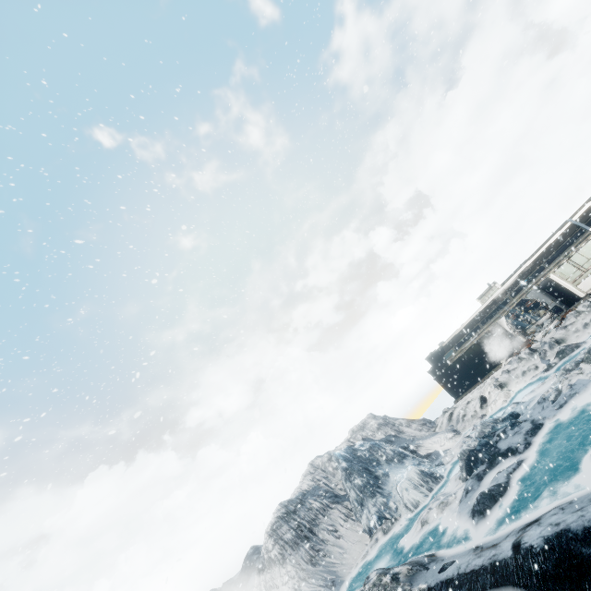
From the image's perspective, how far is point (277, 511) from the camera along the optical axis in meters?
22.5

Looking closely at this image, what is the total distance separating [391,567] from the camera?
1434cm

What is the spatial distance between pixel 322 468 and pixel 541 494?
67.3 feet

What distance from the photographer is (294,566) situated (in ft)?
60.3

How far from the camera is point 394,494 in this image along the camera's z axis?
19984mm

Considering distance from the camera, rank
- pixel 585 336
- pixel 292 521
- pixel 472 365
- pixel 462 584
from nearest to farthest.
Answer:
1. pixel 462 584
2. pixel 585 336
3. pixel 292 521
4. pixel 472 365

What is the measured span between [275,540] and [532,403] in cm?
1847

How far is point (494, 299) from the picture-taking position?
28844 millimetres

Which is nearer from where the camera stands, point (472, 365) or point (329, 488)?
point (329, 488)

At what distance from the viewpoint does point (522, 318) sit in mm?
30984

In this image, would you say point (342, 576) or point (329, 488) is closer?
point (342, 576)

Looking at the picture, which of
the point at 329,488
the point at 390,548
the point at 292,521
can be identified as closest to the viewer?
the point at 390,548

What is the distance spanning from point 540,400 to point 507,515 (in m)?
7.53

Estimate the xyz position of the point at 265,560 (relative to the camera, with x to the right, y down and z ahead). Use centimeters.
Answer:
(-196, 1726, 1928)

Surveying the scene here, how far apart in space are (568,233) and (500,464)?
21.4m

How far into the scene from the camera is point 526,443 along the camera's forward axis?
42.9ft

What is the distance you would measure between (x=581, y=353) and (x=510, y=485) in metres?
9.46

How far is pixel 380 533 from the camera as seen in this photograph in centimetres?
1798

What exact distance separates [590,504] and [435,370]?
25.7 meters

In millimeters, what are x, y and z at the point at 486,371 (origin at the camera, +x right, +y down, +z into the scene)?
(17928, 7162, 27781)

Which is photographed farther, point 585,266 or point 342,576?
point 585,266

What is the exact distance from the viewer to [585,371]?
1420 cm

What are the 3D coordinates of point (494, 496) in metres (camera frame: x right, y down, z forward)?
(7.68, 7.75, 11.41)
